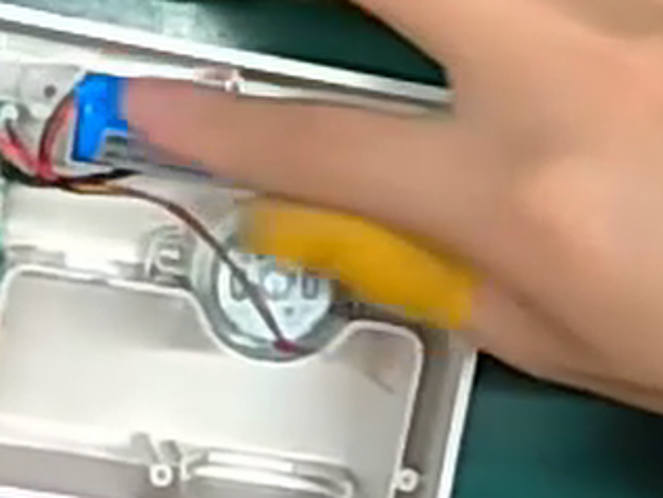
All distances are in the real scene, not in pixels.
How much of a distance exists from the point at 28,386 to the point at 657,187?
0.497 ft

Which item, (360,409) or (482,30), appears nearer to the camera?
(482,30)

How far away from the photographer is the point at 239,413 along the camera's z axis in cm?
37.7

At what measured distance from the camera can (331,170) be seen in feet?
1.023

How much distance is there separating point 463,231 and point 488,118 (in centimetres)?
2.1

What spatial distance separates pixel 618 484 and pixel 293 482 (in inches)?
2.82

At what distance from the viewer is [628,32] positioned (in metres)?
0.295

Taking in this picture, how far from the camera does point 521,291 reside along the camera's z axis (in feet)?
0.997

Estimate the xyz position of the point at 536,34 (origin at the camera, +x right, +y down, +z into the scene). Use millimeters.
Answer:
(35, -37, 295)

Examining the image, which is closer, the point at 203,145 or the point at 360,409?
the point at 203,145

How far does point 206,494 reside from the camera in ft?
1.219

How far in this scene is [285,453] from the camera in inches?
14.79

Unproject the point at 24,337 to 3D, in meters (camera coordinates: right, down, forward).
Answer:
(-0.069, 0.020, 0.369)

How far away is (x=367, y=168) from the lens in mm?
309

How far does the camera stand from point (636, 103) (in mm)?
292

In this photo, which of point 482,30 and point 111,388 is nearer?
point 482,30

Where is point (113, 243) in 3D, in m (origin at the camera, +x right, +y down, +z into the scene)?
(-0.048, -0.001, 0.364)

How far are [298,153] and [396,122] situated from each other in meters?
0.020

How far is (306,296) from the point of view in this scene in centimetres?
34.7

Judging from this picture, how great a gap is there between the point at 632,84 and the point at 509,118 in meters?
0.021

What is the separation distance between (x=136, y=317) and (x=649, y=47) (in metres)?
0.137
